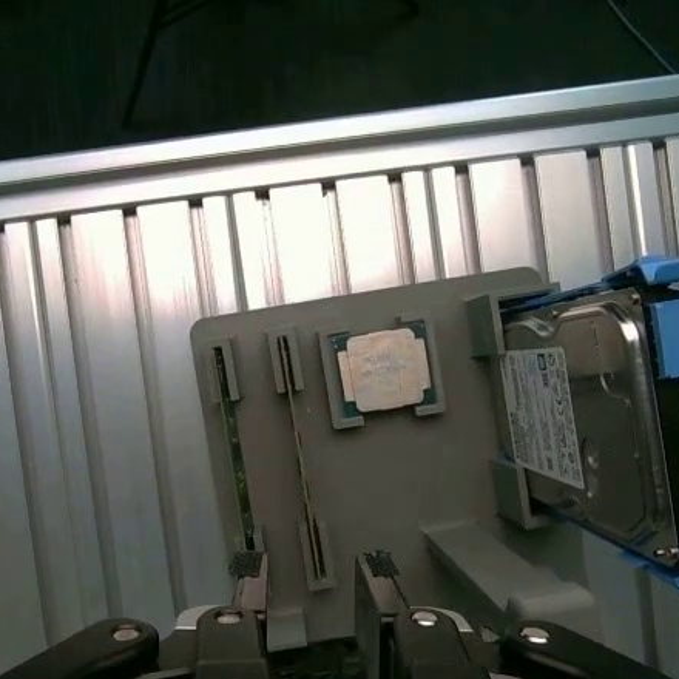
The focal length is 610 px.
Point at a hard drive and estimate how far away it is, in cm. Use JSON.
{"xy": [611, 432], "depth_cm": 23.0}
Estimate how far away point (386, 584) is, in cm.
12.2
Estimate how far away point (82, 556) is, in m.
0.365
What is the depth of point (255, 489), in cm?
35.2
